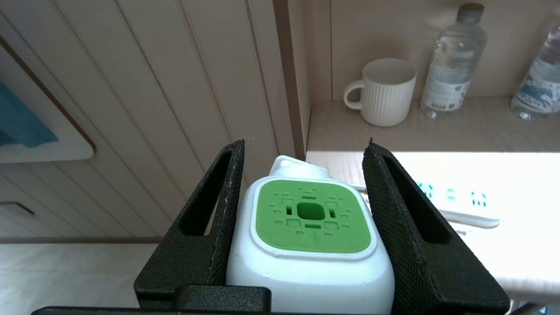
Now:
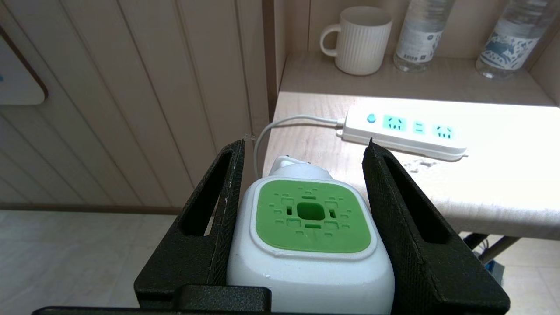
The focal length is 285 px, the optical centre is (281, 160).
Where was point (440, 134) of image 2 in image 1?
[474, 202]
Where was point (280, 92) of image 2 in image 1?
[308, 151]
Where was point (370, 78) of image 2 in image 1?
[398, 128]
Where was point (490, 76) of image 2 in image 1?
[527, 116]
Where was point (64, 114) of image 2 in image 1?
[110, 164]
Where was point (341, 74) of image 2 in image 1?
[368, 126]
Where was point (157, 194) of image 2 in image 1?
hidden
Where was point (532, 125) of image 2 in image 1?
out of view
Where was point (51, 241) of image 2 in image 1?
[104, 272]
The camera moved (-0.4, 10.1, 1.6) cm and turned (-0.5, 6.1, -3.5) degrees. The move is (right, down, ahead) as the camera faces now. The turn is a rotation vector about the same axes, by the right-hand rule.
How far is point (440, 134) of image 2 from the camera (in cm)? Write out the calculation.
In image 1: (474, 202)
Lens distortion: small
With the camera's turn undone = (474, 202) rotated by (0.5, -6.1, 3.5) degrees = (430, 207)
Shift in y = 207 - 134 = 73 px
Pixels from centre = 207 - 160 = 47 px
Depth = (focal length * move down - pixels from centre * move ahead) / shift = (285 * 10.1 - 47 * 1.6) / 73 = (2878.5 - 75.2) / 73 = 2803.3 / 73 = 38.4 cm
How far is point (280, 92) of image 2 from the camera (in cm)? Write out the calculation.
In image 1: (308, 151)
Lens distortion: small
With the camera's turn undone = (308, 151) rotated by (0.5, -6.1, 3.5) degrees = (278, 149)
Shift in y = 149 - 92 = 57 px
Pixels from centre = 149 - 160 = -11 px
Depth = (focal length * move down - pixels from centre * move ahead) / shift = (285 * 10.1 - (-11) * 1.6) / 57 = (2878.5 - (-17.6)) / 57 = 2896.1 / 57 = 50.8 cm
